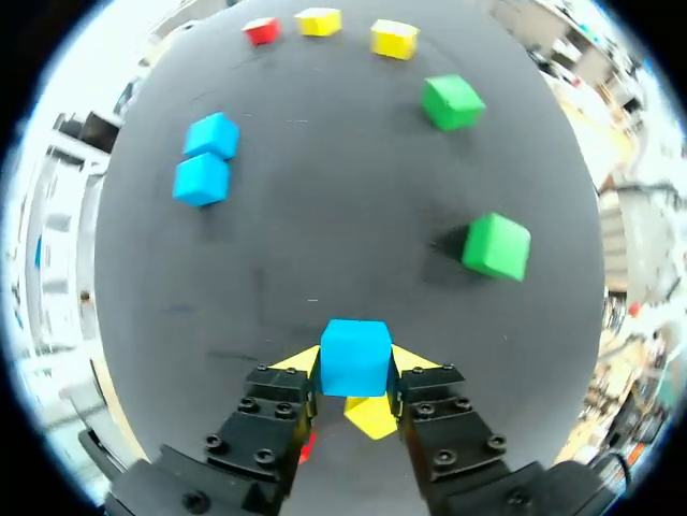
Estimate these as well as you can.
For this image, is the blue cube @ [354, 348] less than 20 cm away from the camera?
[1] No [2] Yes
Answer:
[2] Yes
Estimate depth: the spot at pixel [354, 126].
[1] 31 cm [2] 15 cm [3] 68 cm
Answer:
[2] 15 cm
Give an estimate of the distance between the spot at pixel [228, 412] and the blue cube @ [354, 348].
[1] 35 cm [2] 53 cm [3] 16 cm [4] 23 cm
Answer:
[3] 16 cm
